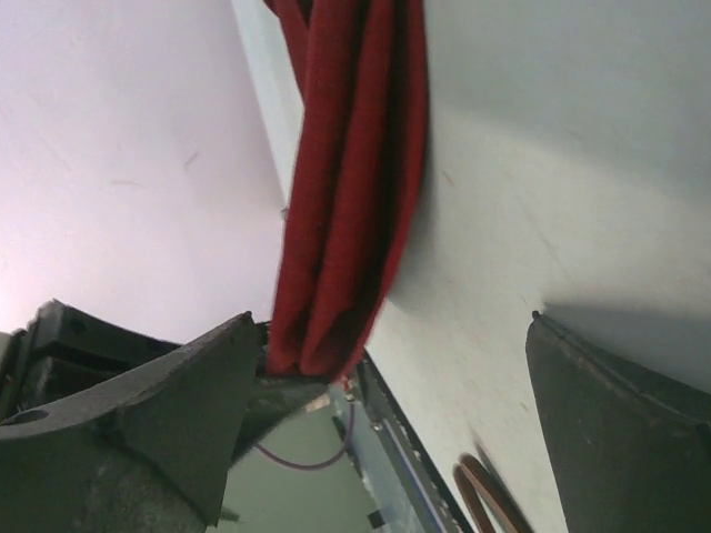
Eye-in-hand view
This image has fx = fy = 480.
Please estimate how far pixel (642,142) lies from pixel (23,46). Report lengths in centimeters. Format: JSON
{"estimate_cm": 75.7}
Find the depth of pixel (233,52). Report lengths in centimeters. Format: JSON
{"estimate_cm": 70.6}
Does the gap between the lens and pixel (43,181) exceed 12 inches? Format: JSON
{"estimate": true}
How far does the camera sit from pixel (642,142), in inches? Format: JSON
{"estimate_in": 3.5}
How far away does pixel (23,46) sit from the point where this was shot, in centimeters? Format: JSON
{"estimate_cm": 62.9}
